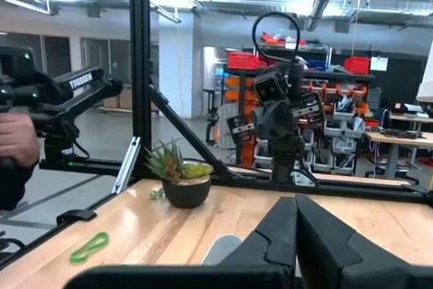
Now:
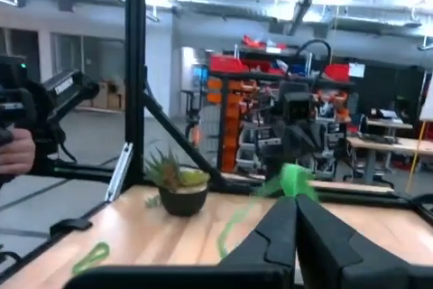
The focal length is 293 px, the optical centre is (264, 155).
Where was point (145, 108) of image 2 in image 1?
[152, 103]
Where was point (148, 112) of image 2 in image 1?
[155, 107]
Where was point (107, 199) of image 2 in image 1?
[115, 191]
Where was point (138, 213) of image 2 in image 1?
[142, 205]
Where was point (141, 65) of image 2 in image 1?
[146, 59]
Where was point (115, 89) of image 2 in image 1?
hidden
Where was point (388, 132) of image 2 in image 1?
[413, 127]
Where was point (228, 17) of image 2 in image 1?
[248, 15]
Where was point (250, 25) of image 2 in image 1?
[270, 22]
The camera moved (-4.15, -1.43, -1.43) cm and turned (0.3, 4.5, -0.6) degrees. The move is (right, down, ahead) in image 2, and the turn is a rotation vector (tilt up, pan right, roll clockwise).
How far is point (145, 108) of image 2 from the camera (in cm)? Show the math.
Match in image 1: (152, 103)
Lens distortion: small
Without the rotation = (152, 103) rotated by (-0.3, -4.5, 0.6) degrees = (125, 102)
Disparity in x = 125 − 145 = -20 px
Pixels from centre = 125 − 264 = -139 px
Depth = (focal length × move right − pixels from centre × move ahead) / disparity = (293 × (-4.15) − (-139) × (-1.43)) / (-20) = (-1215.95 − 198.77) / (-20) = -1414.72 / (-20) = 70.7 cm
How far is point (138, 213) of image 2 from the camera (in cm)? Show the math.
Match in image 1: (142, 205)
Lens distortion: small
Without the rotation = (142, 205) rotated by (-0.3, -4.5, 0.6) degrees = (113, 207)
Disparity in x = 113 − 138 = -25 px
Pixels from centre = 113 − 264 = -151 px
Depth = (focal length × move right − pixels from centre × move ahead) / disparity = (293 × (-4.15) − (-151) × (-1.43)) / (-25) = (-1215.95 − 215.93) / (-25) = -1431.88 / (-25) = 57.3 cm
